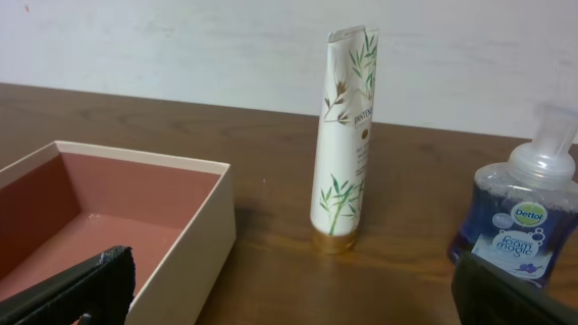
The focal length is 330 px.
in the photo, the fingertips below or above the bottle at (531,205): Below.
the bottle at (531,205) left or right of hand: Right.
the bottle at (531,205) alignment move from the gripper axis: Right by 18.6 centimetres, down by 6.8 centimetres.
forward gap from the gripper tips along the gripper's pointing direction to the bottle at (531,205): 14.4 centimetres.
